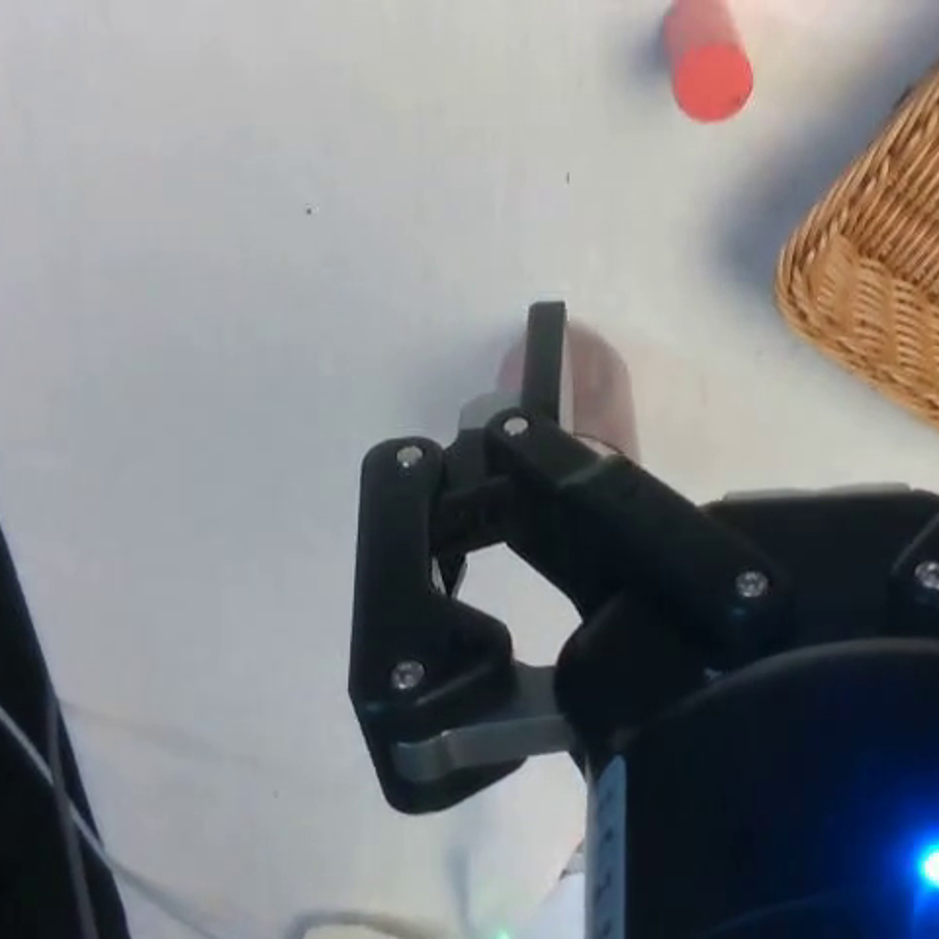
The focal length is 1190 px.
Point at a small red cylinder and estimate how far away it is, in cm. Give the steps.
Pixel: (711, 69)
Edges: (671, 65), (744, 51)
Span in pixels = sqrt((744 - 671)**2 + (65 - 51)**2) = 74 px
Real span ~ 2.6 cm
Distance from the camera = focal length * real span / span in pixels = 1190 * 2.6 / 74 = 41.8 cm
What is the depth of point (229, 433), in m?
0.595
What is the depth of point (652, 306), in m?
0.553
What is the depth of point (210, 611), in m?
0.671
